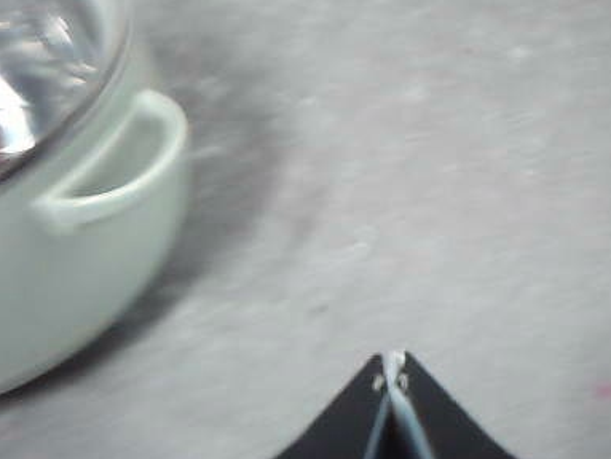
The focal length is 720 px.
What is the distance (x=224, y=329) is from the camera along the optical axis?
39.9 cm

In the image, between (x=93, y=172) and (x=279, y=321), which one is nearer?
(x=93, y=172)

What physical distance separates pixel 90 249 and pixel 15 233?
0.038 m

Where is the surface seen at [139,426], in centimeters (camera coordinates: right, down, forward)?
(-8.1, 9.8, 37.0)

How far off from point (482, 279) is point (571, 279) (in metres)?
0.051

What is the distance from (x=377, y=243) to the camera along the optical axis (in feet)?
1.390

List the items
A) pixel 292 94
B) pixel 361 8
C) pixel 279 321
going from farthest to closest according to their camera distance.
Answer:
pixel 361 8, pixel 292 94, pixel 279 321

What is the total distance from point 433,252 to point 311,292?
0.245ft

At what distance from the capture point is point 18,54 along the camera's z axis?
1.427ft

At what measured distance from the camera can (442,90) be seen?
49.8 cm

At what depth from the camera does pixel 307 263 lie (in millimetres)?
420

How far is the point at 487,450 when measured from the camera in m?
0.091

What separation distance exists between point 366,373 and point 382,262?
0.299 metres

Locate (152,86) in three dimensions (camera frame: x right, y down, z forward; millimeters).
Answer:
(-73, -69, 359)

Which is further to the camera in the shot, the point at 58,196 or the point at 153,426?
the point at 153,426

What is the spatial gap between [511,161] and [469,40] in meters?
0.123

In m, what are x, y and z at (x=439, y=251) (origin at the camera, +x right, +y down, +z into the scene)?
(0.078, 0.013, 0.416)

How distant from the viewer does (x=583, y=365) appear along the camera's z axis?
1.189 feet

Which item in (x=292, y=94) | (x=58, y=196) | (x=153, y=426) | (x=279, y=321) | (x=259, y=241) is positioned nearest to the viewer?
(x=58, y=196)

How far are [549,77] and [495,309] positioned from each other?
0.657 ft

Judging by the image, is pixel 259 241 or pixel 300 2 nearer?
pixel 259 241

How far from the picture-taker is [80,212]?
0.986 feet

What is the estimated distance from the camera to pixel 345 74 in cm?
51.7
